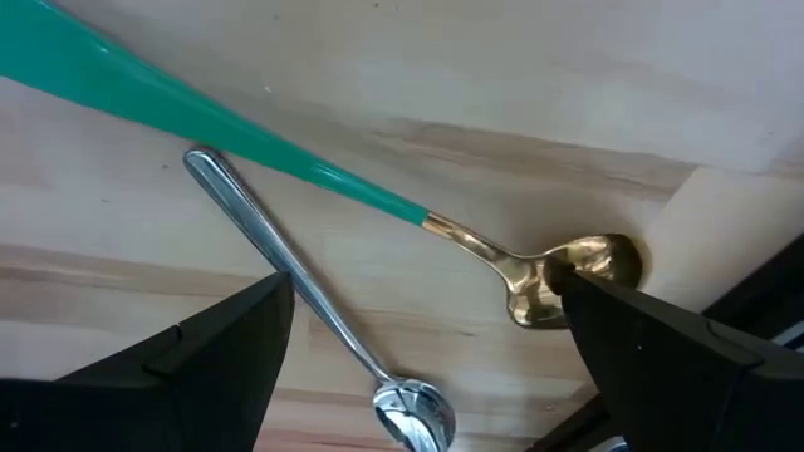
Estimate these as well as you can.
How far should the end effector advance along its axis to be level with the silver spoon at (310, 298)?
about 4.1cm
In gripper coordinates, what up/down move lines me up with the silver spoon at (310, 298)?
2.6cm down
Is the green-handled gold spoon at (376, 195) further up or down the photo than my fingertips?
up
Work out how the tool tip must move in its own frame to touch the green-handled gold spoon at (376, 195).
1.7cm left, 2.2cm up and 1.7cm forward
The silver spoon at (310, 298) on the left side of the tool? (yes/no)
yes
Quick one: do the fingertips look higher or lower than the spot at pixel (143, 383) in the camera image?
higher
